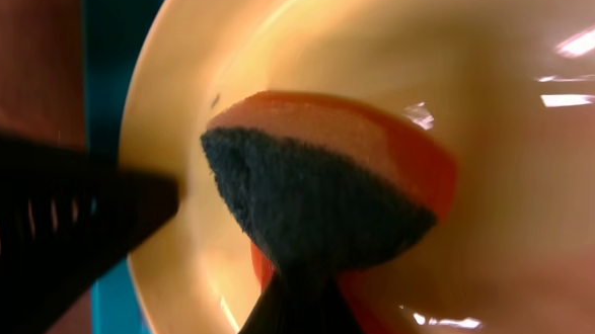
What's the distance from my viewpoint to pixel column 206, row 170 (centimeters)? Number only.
11.2

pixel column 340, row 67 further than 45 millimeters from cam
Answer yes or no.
yes

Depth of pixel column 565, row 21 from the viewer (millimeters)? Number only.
66

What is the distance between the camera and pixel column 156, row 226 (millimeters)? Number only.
111

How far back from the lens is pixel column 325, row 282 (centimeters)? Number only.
8.3

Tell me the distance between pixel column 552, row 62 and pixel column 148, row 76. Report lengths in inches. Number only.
3.9

